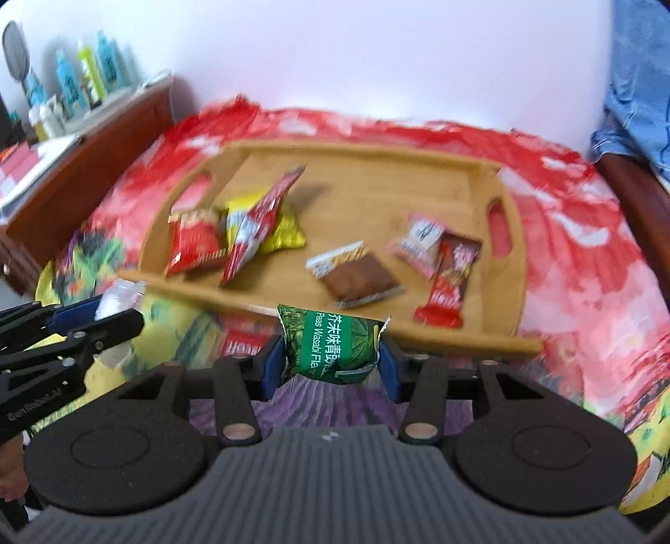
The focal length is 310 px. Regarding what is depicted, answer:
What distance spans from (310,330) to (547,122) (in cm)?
65.1

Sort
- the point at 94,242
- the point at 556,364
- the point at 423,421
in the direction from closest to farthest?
the point at 423,421 → the point at 556,364 → the point at 94,242

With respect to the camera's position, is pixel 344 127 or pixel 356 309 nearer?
pixel 356 309

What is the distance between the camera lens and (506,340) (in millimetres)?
191

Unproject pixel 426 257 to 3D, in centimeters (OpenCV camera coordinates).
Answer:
(7.7, -0.8, 24.7)

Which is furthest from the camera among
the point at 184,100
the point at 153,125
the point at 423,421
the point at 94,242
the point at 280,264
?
the point at 184,100

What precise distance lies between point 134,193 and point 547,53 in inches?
31.00

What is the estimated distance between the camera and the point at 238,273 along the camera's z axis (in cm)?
27.5

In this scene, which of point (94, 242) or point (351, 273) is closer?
point (351, 273)

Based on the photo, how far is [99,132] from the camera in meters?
0.431

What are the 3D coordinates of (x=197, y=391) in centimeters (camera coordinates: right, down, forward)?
(-3.8, 3.6, 7.8)

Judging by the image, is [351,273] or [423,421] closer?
[423,421]

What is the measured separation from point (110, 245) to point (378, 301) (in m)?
0.353

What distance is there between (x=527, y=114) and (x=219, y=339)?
657 millimetres

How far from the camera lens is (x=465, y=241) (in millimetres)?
256

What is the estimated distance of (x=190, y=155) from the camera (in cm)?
48.0

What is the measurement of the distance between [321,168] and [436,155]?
0.476 feet

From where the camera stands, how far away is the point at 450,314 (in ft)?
0.709

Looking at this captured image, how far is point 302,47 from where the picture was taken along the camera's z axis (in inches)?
20.36

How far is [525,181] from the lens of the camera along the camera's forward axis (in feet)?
1.175

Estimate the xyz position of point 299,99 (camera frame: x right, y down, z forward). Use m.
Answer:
(-0.069, -0.364, 0.609)

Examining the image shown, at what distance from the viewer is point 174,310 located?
26.2 centimetres

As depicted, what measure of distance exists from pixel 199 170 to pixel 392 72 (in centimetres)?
41.9
